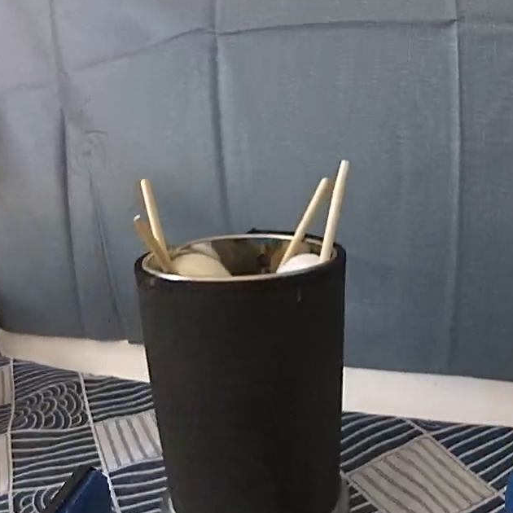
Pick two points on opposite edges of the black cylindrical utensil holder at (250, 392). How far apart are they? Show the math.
Actual size ~ 9.4 cm
Edge pixels: (156, 414), (341, 405)
Apparent size = sqrt((341 - 156)**2 + (414 - 405)**2) = 185 px
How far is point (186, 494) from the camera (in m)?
0.257
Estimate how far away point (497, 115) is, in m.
0.342
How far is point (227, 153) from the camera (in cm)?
41.9
